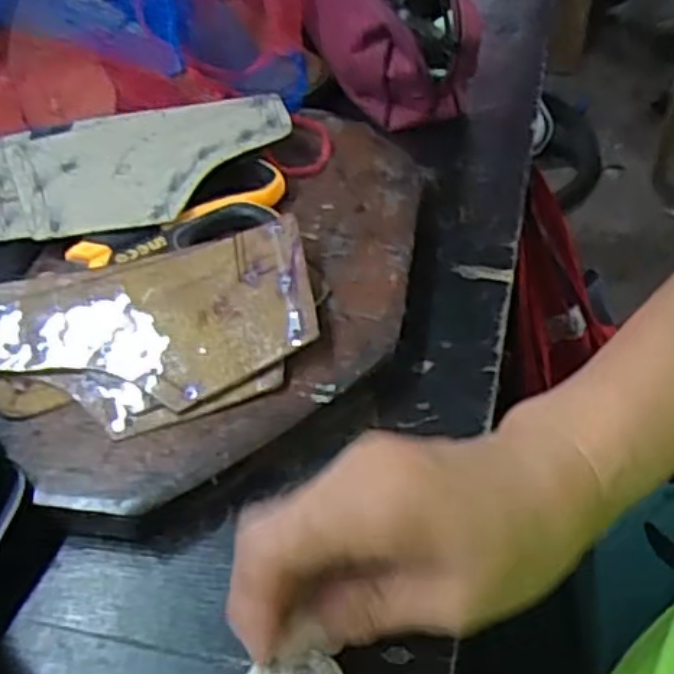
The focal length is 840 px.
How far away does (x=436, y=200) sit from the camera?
46.7cm

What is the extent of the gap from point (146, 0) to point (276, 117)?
0.109 meters

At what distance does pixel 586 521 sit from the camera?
0.278 meters

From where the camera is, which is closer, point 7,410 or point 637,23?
point 7,410

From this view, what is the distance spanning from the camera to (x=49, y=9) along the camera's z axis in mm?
522

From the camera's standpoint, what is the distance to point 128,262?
0.395 metres

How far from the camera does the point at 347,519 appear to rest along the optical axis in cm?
24.8

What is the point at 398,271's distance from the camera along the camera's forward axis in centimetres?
40.0

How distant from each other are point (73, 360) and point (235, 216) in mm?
104

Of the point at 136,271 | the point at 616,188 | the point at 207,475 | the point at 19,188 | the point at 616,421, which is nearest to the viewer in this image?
the point at 616,421

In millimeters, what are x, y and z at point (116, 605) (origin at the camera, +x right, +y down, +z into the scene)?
(-81, 100, 316)

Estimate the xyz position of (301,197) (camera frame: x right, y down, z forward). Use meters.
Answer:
(-0.017, -0.071, 0.441)

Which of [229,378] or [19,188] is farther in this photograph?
[19,188]

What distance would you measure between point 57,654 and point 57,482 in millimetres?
64

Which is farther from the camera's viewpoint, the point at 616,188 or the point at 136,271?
the point at 616,188

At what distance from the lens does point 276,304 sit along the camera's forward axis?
0.370 metres

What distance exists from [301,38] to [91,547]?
0.344 metres

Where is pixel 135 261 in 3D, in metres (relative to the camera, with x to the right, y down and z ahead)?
(-0.090, -0.034, 0.396)

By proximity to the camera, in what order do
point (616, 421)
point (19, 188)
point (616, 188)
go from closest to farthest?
point (616, 421), point (19, 188), point (616, 188)

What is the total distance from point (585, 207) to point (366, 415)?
1.349 m

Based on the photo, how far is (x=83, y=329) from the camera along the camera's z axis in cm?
37.1

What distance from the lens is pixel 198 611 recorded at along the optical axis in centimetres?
31.4

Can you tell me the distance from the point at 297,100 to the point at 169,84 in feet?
0.247
